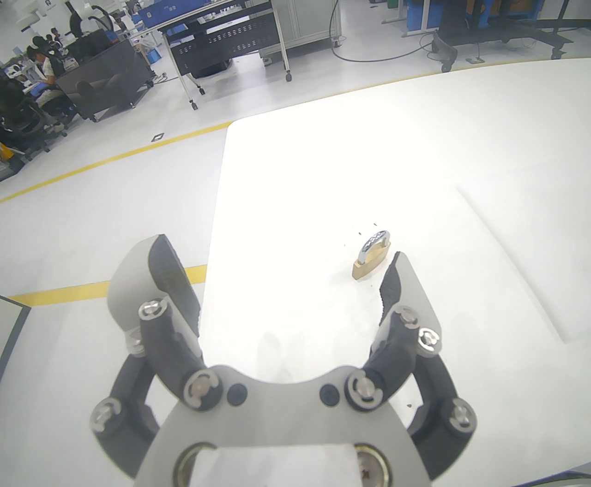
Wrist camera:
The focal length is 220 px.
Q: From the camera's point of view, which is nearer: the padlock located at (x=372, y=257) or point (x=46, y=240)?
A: The closer one is the padlock located at (x=372, y=257).
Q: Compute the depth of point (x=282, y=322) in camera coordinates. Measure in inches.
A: Depth: 9.3 in.
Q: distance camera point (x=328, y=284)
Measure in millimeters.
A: Its depth is about 246 mm.
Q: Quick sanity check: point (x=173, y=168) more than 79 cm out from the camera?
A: yes
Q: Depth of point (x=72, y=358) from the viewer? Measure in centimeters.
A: Looks like 103.1 cm.
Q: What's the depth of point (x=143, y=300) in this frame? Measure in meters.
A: It's roughly 0.083 m from the lens.
